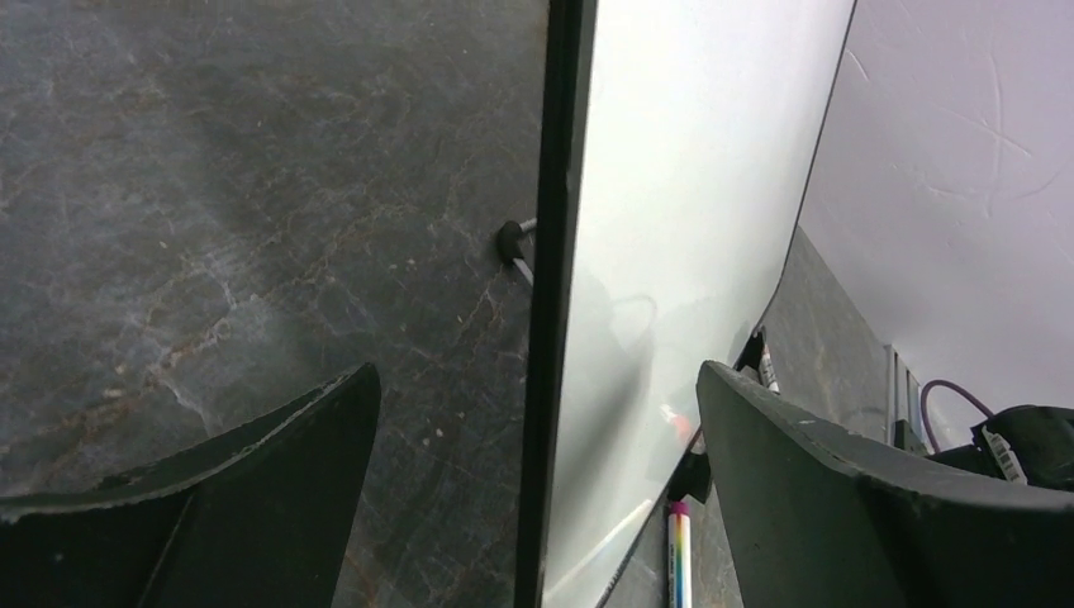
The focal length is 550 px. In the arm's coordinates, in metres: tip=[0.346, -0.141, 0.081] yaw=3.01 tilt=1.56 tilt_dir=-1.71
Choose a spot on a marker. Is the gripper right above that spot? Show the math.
Marker: at (676, 550)
Where the gripper would land: (538, 373)
Error right in the picture: about 0.141 m
Error up in the picture: about -0.008 m
Picture right, in the arm's axes = (cos(yaw), sin(yaw)) = (cos(3.01), sin(3.01)) = (-0.991, 0.131)
Picture up, in the arm's axes = (-sin(yaw), cos(yaw)) = (-0.131, -0.991)
Move = error right * picture right + error up * picture up = 0.141 * (-0.991, 0.131) + (-0.008) * (-0.131, -0.991) = (-0.139, 0.026) m
Goal = tip + move = (0.346, -0.141) + (-0.139, 0.026) = (0.207, -0.115) m
Length of the move = sqrt((-0.139)^2 + 0.026^2) = 0.141 m
Lined up (within 0.02 m)? 0.141 >= 0.02, so no
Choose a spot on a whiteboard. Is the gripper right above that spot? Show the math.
Whiteboard: at (713, 70)
Where the gripper would land: (538, 373)
Error right in the picture: about 0.002 m
Error up in the picture: about 0.059 m
Picture right, in the arm's axes = (cos(yaw), sin(yaw)) = (cos(3.01), sin(3.01)) = (-0.991, 0.131)
Picture up, in the arm's axes = (-sin(yaw), cos(yaw)) = (-0.131, -0.991)
Move = error right * picture right + error up * picture up = 0.002 * (-0.991, 0.131) + 0.059 * (-0.131, -0.991) = (-0.010, -0.058) m
Goal = tip + move = (0.346, -0.141) + (-0.010, -0.058) = (0.336, -0.199) m
Length of the move = sqrt((-0.010)^2 + (-0.058)^2) = 0.059 m
Lined up (within 0.02 m)? 0.059 >= 0.02, so no
